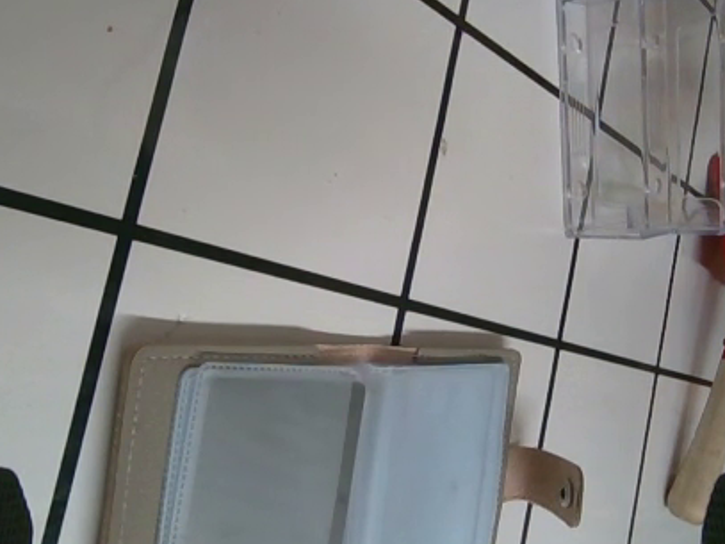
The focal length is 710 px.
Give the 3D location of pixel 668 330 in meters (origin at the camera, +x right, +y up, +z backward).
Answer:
(0.163, -0.031, -0.376)

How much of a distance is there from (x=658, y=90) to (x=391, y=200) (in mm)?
192

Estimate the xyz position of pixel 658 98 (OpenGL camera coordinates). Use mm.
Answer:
(146, 86, -346)

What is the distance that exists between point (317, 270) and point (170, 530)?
0.264 feet

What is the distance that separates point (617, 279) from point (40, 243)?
10.33 inches

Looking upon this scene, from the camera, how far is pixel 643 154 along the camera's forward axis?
1.114ft

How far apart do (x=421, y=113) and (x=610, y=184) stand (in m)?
0.13

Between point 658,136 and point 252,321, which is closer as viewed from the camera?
point 252,321

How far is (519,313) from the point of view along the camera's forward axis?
281 mm

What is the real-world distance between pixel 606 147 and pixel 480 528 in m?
0.17

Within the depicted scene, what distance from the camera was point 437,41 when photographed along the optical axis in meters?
0.24

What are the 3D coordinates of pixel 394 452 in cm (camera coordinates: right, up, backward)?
(1.0, -5.6, -22.3)

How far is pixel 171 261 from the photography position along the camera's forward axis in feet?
0.58

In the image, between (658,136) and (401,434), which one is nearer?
(401,434)

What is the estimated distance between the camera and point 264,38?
0.622ft

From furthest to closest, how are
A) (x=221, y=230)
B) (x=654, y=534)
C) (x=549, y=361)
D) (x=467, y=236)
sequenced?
(x=654, y=534) → (x=549, y=361) → (x=467, y=236) → (x=221, y=230)

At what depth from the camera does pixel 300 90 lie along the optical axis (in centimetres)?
19.9

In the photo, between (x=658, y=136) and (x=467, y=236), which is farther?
(x=658, y=136)

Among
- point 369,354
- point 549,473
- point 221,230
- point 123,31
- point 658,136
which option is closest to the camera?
point 123,31

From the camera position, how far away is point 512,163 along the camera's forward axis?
0.27 m

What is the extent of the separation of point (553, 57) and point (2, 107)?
0.21 m

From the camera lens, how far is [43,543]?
161 mm

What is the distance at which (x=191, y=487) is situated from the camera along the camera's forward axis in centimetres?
17.7
